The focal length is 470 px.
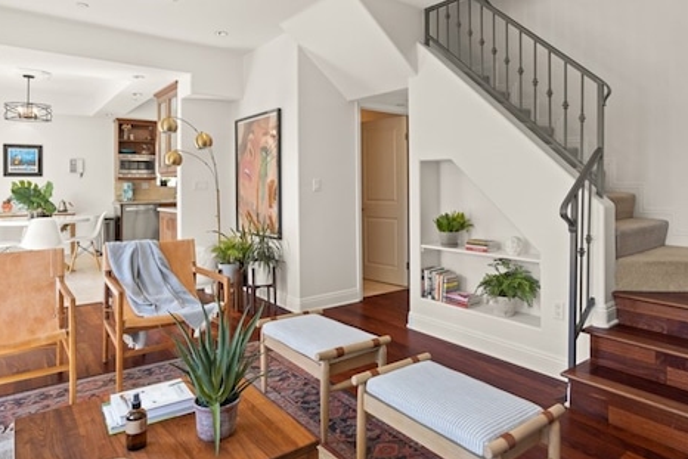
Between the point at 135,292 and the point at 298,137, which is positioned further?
the point at 298,137

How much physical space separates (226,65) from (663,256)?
4752mm

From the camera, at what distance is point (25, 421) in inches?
74.8

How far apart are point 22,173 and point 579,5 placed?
29.0 ft

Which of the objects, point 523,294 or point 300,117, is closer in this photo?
point 523,294

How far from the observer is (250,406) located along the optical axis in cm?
198

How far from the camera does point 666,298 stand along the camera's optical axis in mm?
2639

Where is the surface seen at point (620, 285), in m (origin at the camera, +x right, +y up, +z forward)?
(1.74, -0.35, 2.84)

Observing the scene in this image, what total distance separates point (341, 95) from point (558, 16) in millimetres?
2193

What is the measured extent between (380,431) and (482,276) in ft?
6.40

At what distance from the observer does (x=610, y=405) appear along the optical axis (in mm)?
2412

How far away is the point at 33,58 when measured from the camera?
4617 mm

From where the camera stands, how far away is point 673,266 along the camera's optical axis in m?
2.72

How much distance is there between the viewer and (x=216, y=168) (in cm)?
572

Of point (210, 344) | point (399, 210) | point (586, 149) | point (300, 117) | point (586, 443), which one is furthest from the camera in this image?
point (399, 210)

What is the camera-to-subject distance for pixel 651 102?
337 centimetres

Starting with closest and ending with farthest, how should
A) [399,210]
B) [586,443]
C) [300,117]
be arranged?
[586,443] < [300,117] < [399,210]

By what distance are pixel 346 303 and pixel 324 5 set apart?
2.92 m

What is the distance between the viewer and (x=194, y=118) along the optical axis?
5628mm

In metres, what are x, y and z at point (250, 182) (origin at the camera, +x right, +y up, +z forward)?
(-1.08, 0.56, 5.47)

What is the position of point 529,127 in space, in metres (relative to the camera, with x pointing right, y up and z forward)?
(1.38, 0.76, 3.33)

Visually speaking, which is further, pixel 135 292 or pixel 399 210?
pixel 399 210

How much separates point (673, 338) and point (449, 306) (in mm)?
1662
